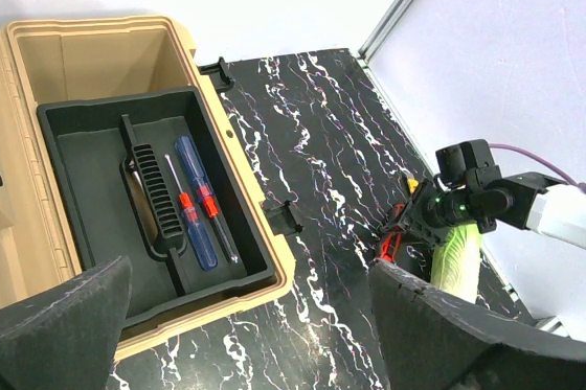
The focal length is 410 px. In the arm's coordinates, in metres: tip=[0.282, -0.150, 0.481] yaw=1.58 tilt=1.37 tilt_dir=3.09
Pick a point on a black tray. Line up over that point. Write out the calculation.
Black tray: at (87, 148)
Where the gripper would land: (142, 384)
Offset right in the image ≈ -0.116 m
Offset up in the image ≈ 0.263 m
Image right, in the arm's axes = (cos(yaw), sin(yaw)) = (cos(1.58), sin(1.58)) = (-0.009, 1.000)
Image up, in the arm's axes = (-sin(yaw), cos(yaw)) = (-1.000, -0.009)
Move = offset right × image right + offset up × image up = -0.116 × (-0.009, 1.000) + 0.263 × (-1.000, -0.009) = (-0.262, -0.118) m
Goal = tip + move = (0.282, -0.150) + (-0.262, -0.118) = (0.020, -0.268) m
Length of the move = √((-0.262)² + (-0.118)²) = 0.287 m
Lined up already (within 0.02 m)? 0.287 ≥ 0.02, so no
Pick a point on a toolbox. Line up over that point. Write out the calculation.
Toolbox: at (36, 110)
Where the gripper would land: (142, 384)
Offset right in the image ≈ -0.173 m
Offset up in the image ≈ 0.273 m
Image right, in the arm's axes = (cos(yaw), sin(yaw)) = (cos(1.58), sin(1.58)) = (-0.009, 1.000)
Image up, in the arm's axes = (-sin(yaw), cos(yaw)) = (-1.000, -0.009)
Move = offset right × image right + offset up × image up = -0.173 × (-0.009, 1.000) + 0.273 × (-1.000, -0.009) = (-0.271, -0.175) m
Goal = tip + move = (0.282, -0.150) + (-0.271, -0.175) = (0.011, -0.325) m
Length of the move = √((-0.271)² + (-0.175)²) = 0.323 m
Lined up already (within 0.02 m)? 0.323 ≥ 0.02, so no
